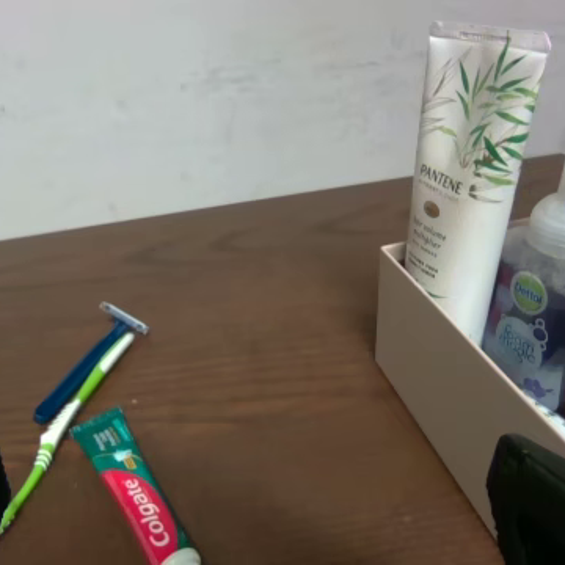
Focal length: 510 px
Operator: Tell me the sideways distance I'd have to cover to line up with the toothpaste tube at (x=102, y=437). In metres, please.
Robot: left by 0.081 metres
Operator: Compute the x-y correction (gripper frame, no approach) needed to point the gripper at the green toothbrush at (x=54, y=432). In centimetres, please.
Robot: left by 11.4 centimetres, then down by 15.4 centimetres
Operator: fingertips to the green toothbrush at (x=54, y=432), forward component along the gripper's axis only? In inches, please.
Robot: about 6.9 inches
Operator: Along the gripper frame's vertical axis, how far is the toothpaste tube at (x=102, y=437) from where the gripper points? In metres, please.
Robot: down by 0.150 metres
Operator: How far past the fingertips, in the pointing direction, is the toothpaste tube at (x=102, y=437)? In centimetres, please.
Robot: about 16.8 centimetres
